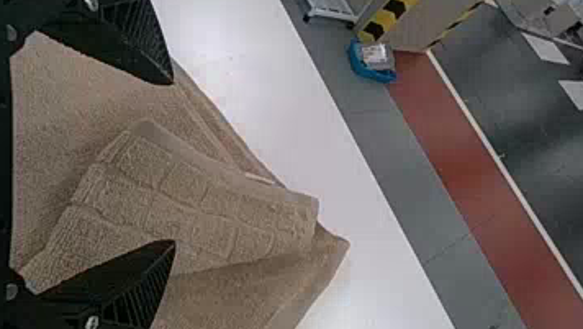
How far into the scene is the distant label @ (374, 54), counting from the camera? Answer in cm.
209.5 cm

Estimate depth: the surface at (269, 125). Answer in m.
0.368 m

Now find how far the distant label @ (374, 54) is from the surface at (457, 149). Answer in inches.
34.8 in

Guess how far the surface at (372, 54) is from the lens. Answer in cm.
209.5 cm

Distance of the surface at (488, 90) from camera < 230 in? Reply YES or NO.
YES

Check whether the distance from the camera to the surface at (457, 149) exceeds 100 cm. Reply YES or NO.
YES

